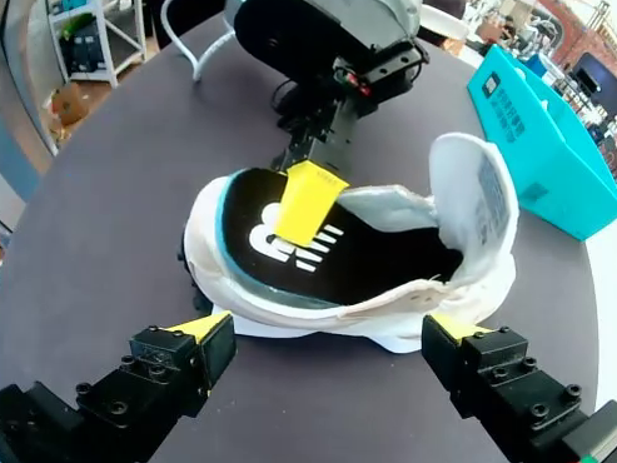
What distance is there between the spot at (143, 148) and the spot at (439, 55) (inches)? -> 29.5 in
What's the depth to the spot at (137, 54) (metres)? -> 1.371 m
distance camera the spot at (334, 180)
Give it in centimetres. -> 12.6 cm
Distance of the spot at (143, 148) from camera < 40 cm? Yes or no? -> yes
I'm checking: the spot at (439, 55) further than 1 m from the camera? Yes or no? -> no
